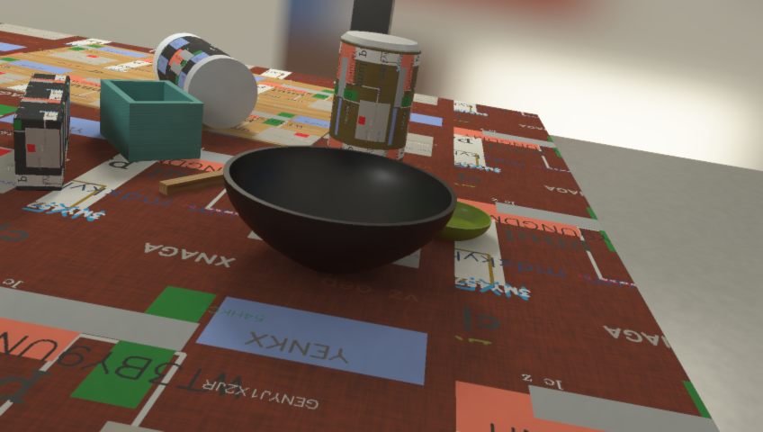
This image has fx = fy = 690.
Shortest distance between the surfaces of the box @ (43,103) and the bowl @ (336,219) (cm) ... 12.4 centimetres
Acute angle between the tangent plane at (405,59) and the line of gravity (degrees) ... 0 deg
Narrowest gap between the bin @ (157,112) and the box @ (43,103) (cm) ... 2.4 centimetres
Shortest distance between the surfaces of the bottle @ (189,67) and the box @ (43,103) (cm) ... 10.4 centimetres
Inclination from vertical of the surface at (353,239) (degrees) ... 21 deg
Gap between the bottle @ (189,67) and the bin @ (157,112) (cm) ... 1.9 centimetres
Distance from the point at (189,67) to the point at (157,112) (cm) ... 12.4 centimetres
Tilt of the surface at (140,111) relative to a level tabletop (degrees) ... 90 deg
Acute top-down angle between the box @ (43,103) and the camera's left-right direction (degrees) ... 69 deg
